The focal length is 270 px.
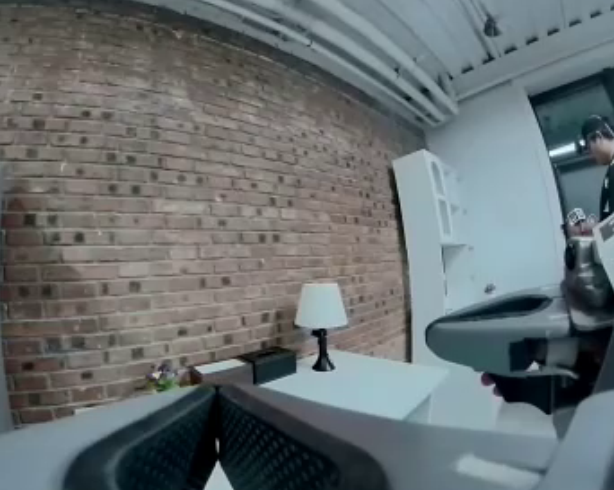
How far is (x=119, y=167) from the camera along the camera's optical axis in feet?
2.582

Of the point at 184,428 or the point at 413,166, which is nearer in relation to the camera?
the point at 184,428

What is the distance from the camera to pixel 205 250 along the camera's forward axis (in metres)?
0.995

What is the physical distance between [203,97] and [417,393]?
1.460 metres

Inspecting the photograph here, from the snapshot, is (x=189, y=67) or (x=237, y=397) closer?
(x=237, y=397)

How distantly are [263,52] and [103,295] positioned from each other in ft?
5.185

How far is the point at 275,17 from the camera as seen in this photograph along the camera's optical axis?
129.6 cm

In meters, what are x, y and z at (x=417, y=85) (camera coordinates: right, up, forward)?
(1.051, 1.397, 2.312)

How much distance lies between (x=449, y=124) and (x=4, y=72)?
12.082ft

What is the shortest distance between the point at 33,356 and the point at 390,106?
3101mm

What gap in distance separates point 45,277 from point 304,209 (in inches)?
47.03

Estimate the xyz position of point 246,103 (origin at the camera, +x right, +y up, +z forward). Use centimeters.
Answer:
(-26.9, 72.6, 127.1)

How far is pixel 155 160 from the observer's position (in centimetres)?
89.1

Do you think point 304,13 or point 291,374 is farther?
point 304,13

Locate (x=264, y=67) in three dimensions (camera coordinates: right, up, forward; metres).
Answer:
(-0.186, 1.034, 1.419)

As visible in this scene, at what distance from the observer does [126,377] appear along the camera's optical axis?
70.7cm

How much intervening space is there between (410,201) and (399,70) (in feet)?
3.484

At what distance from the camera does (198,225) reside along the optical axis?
0.987 m

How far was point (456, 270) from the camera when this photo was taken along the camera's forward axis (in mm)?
2531

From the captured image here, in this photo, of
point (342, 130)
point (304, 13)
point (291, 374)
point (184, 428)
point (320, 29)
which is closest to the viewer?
point (184, 428)

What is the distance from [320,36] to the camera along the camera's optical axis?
152.4cm

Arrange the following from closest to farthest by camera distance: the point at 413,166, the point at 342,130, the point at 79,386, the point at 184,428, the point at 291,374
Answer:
the point at 184,428
the point at 79,386
the point at 291,374
the point at 342,130
the point at 413,166

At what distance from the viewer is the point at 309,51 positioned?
1675mm
